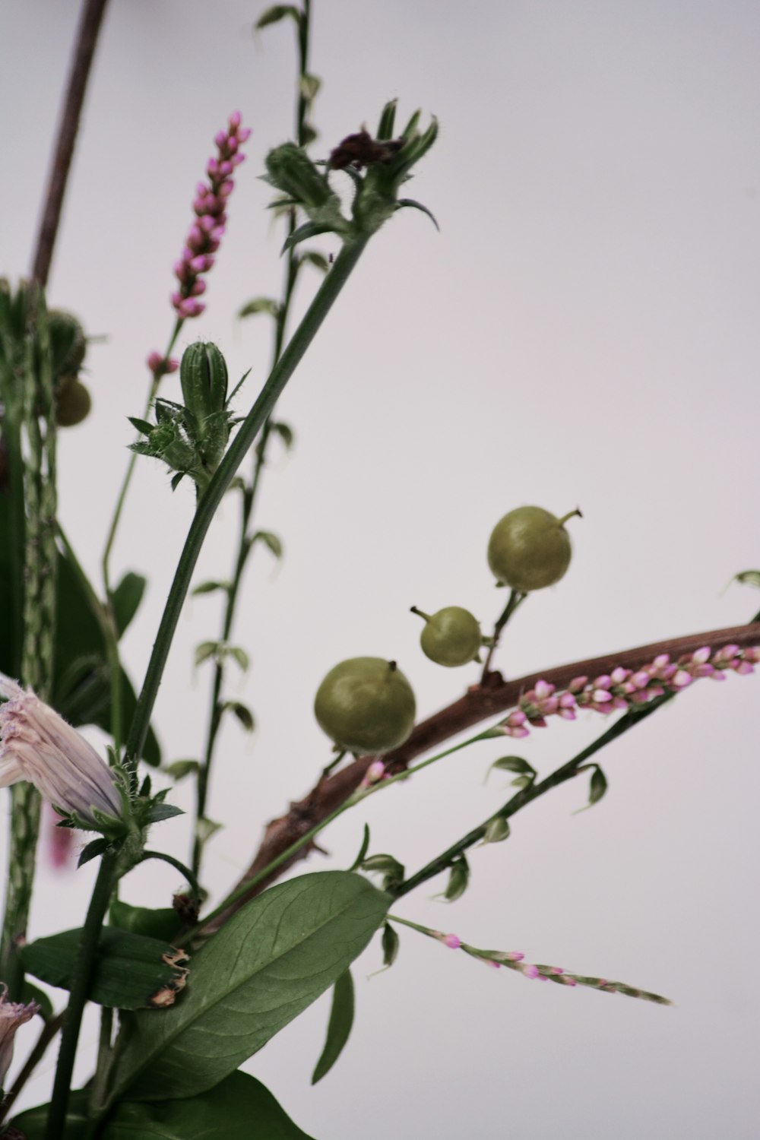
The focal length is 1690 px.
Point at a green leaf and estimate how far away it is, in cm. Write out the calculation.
Pixel: (252, 983)
Edges: (118, 1094), (366, 880)
Size in the image = sqrt((366 - 118)^2 + (1094 - 880)^2) = 328 px
Actual size ≈ 5.2 cm
Distance from the camera = focal length * actual size / size in the image = 1690 * 5.2 / 328 = 26.8 cm
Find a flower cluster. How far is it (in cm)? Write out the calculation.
Pixel: (539, 970)
Edges: (416, 927), (669, 1005)
Size in the image = sqrt((669 - 416)^2 + (1005 - 927)^2) = 265 px
Actual size ≈ 4.1 cm
Distance from the camera = focal length * actual size / size in the image = 1690 * 4.1 / 265 = 26.1 cm
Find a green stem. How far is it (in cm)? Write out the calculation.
Pixel: (226, 480)
Edges: (125, 763), (362, 234)
Size in the image = sqrt((362 - 125)^2 + (763 - 234)^2) = 580 px
Actual size ≈ 7.9 cm
Distance from the camera = focal length * actual size / size in the image = 1690 * 7.9 / 580 = 23.0 cm
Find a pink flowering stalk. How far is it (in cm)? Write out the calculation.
Pixel: (209, 220)
Edges: (182, 316), (239, 111)
Size in the image = sqrt((239 - 182)^2 + (316 - 111)^2) = 213 px
Actual size ≈ 3.7 cm
Distance from the camera = focal length * actual size / size in the image = 1690 * 3.7 / 213 = 29.4 cm
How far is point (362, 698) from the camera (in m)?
0.28
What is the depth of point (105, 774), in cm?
25.8
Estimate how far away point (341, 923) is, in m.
0.26
